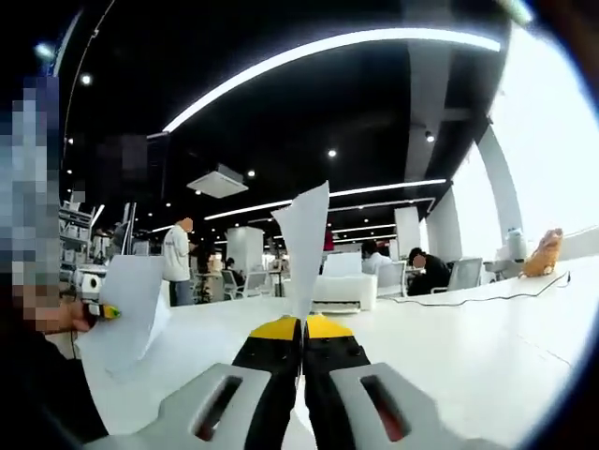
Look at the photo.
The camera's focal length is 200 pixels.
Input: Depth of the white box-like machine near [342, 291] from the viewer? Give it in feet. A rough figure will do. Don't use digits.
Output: Three feet
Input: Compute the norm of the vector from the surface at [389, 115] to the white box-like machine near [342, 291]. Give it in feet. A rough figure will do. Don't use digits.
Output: Nine feet
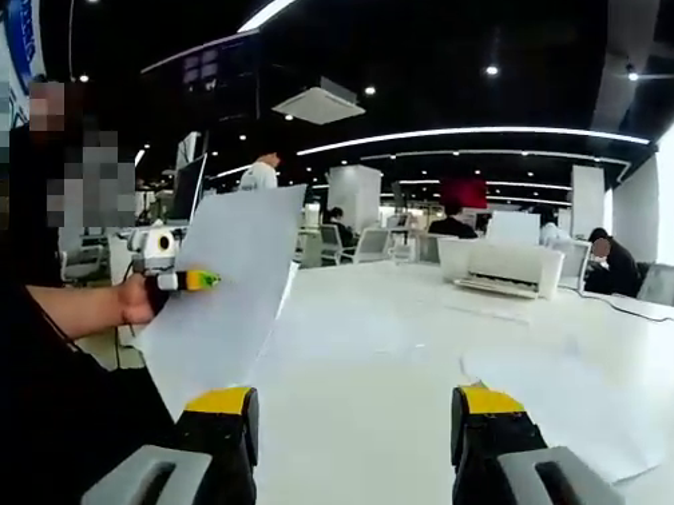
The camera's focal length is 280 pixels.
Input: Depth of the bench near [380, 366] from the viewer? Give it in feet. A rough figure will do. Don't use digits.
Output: One foot
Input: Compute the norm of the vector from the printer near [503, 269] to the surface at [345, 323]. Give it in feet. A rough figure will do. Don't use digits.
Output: Two feet
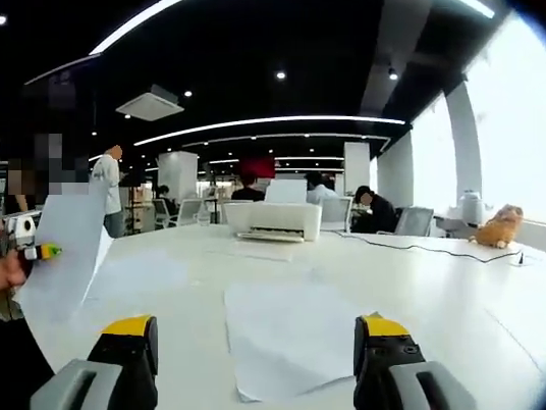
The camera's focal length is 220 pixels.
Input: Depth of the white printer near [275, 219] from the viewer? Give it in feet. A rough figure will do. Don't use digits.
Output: Three feet
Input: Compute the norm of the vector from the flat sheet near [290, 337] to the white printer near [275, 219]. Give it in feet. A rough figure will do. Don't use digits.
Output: Two feet
